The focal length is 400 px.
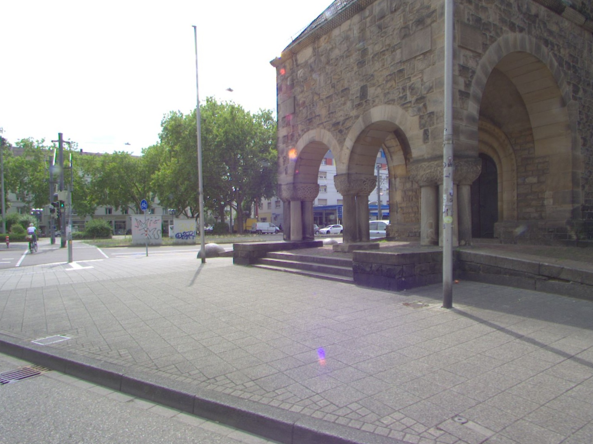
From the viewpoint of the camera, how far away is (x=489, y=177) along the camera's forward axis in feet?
46.2

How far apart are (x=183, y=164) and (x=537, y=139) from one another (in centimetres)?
5405

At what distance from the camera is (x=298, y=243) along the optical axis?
13.1 metres

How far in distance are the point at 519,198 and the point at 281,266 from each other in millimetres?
7638

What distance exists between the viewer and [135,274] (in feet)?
36.7

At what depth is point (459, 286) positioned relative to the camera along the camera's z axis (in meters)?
7.43

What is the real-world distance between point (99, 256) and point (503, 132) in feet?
65.6

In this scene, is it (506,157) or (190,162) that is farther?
(190,162)

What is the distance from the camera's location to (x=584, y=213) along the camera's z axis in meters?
11.3

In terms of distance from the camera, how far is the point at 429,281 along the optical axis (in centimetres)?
753

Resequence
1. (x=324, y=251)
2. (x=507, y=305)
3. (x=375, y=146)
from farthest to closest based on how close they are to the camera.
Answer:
(x=324, y=251), (x=375, y=146), (x=507, y=305)

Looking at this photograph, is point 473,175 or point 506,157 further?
point 506,157

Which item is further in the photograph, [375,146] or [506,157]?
[506,157]

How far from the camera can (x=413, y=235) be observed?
15650mm

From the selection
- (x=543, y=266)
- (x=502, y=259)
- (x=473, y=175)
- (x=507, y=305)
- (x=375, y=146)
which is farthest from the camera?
(x=375, y=146)

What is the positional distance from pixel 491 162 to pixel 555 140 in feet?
9.24

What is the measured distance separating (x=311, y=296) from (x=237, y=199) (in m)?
57.4

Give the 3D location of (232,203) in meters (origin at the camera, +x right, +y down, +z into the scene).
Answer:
(-10.56, -2.90, 65.83)

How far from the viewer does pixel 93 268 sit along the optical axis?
14317 millimetres

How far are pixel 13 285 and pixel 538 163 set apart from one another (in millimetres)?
14643

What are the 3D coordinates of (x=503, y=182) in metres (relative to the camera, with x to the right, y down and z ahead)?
(6.82, -1.26, 13.05)

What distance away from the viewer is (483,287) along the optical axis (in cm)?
727

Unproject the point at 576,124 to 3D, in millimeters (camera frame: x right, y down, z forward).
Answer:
(7869, -2633, 11133)
